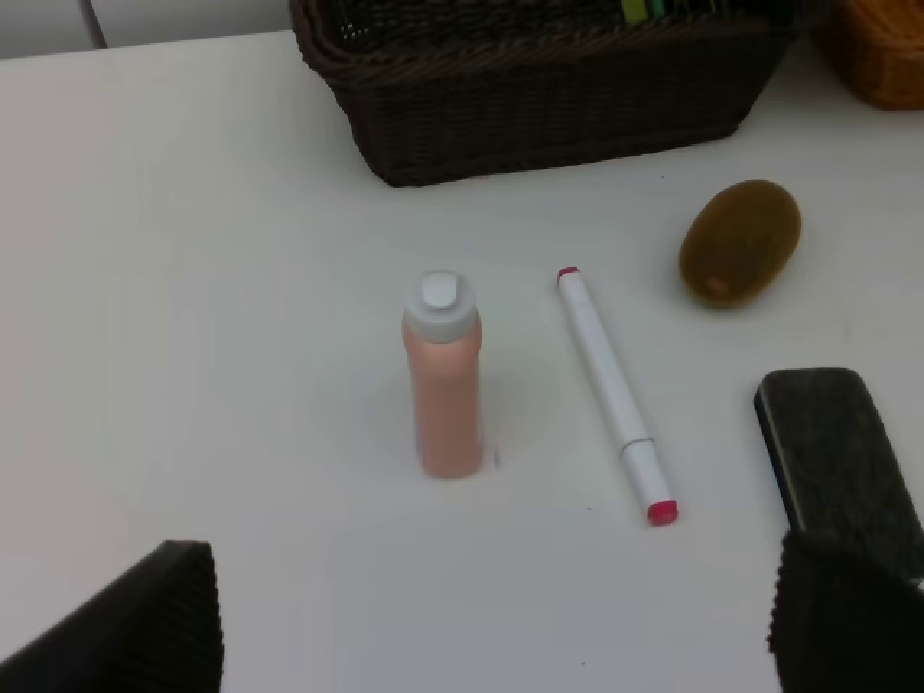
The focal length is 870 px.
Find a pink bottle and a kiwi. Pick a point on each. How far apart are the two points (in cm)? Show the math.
Pink bottle: at (445, 380), depth ≈ 36.7 cm
Kiwi: at (741, 241), depth ≈ 46.2 cm
Offset in the image plane ≈ 16.8 cm
Depth offset = 46.2 − 36.7 = 9.5 cm
Distance = √(offset in the image plane² + depth offset²) = √(16.8² + 9.5²) = 19.3 cm
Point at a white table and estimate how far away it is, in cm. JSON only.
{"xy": [215, 289], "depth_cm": 50.5}
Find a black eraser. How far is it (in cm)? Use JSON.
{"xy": [838, 462], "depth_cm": 41.2}
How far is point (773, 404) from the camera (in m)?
0.43
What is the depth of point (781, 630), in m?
0.12
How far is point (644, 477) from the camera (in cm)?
41.5
